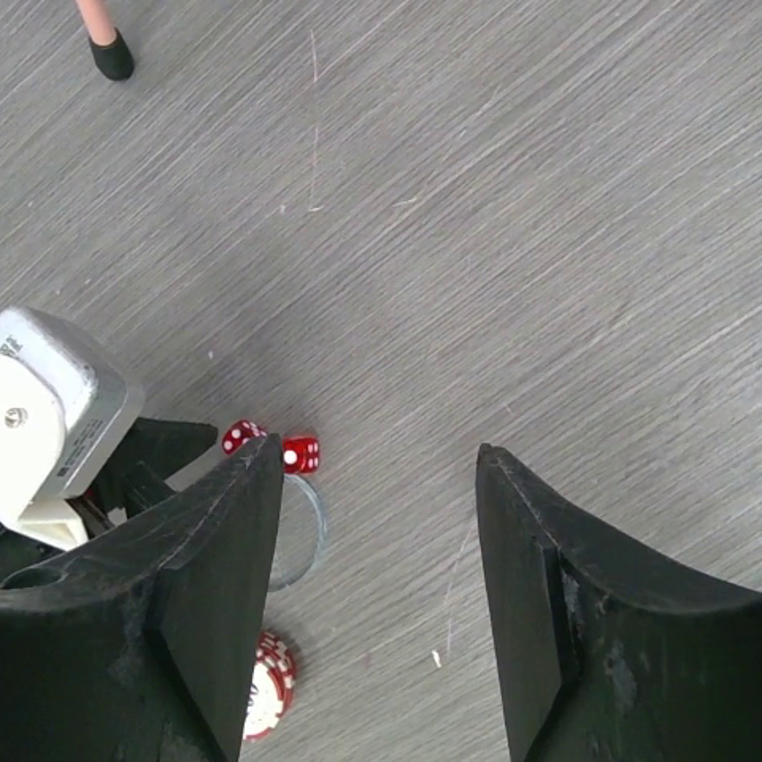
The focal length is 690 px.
Input: How big is the sideways gap from the hand to the dice at (300,454), and which way?
Options: left 4 centimetres | right 4 centimetres
Output: left 4 centimetres
Input: Report the distance the dice at (300,454) lies ahead of the fingertips along the gripper's heading.
Options: 53 centimetres | 18 centimetres | 10 centimetres | 31 centimetres
Output: 10 centimetres
